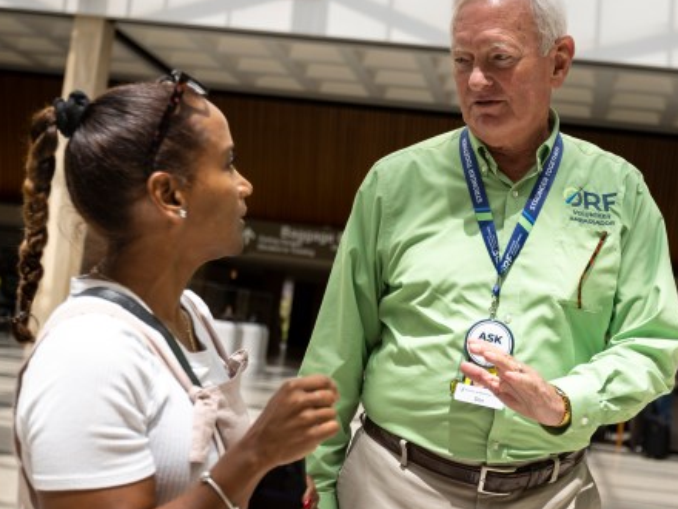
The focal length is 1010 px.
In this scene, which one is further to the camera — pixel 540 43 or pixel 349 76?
pixel 349 76

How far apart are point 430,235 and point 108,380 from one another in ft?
4.20

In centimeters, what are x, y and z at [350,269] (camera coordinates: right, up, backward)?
(3, -4, -269)

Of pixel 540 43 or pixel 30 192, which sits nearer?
pixel 30 192

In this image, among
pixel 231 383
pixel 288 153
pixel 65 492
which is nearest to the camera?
pixel 65 492

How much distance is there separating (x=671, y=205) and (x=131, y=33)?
15.2 meters

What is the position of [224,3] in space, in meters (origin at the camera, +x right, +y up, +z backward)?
(-1.85, 4.04, -16.37)

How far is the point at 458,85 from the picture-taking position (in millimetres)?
2633

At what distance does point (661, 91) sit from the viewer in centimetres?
2020

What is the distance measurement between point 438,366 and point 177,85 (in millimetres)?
1033

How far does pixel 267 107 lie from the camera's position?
2720cm

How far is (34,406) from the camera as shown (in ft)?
5.03

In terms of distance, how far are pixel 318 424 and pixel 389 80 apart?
21.4 metres

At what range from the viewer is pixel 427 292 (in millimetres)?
2552

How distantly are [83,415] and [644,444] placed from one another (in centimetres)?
1634

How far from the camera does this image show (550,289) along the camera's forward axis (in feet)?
8.20

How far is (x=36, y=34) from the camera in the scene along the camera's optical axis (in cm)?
2236

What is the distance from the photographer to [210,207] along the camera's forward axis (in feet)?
6.06

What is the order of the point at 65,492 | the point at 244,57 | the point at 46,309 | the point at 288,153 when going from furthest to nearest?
the point at 288,153, the point at 244,57, the point at 46,309, the point at 65,492

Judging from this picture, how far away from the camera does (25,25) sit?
842 inches

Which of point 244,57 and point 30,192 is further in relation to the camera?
point 244,57

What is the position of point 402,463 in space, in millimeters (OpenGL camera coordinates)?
(160, -523, -2528)

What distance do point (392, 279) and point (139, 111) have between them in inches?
40.9
